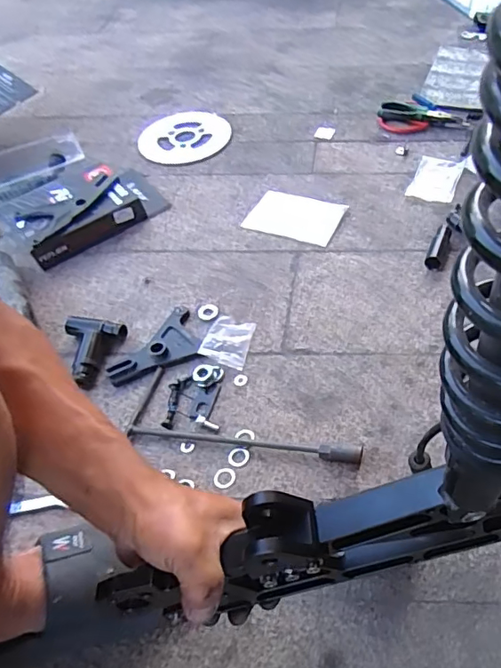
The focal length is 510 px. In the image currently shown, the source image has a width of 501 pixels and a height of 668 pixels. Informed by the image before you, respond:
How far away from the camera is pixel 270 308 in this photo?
730 mm

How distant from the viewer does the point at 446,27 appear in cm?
115.1

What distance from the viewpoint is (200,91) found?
111.3cm

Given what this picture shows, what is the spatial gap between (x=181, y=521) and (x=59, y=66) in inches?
47.86

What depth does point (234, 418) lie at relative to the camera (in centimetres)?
62.8

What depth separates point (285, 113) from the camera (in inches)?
40.37

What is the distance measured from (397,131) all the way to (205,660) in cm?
87.8

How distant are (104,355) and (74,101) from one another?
0.67 m

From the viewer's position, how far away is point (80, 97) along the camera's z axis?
119.3cm

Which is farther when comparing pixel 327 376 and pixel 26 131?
pixel 26 131

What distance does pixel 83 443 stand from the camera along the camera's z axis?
37.3 cm

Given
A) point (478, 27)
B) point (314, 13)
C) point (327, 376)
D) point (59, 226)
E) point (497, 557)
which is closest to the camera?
point (497, 557)

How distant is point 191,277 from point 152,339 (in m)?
0.13

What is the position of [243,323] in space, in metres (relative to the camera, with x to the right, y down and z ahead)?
(0.001, -0.008, 0.713)

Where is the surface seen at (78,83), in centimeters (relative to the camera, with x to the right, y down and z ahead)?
(-33.0, -51.5, 123.0)

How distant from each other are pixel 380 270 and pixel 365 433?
0.880 ft

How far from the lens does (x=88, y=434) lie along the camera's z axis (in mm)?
377

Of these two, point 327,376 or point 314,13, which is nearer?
point 327,376

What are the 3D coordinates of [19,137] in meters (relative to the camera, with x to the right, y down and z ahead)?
(-0.378, -0.335, 1.050)

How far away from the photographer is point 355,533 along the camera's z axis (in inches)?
11.39

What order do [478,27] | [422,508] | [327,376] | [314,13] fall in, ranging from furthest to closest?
[314,13]
[478,27]
[327,376]
[422,508]

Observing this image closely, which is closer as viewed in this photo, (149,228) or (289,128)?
(149,228)

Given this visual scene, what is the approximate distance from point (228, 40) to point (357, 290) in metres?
0.82
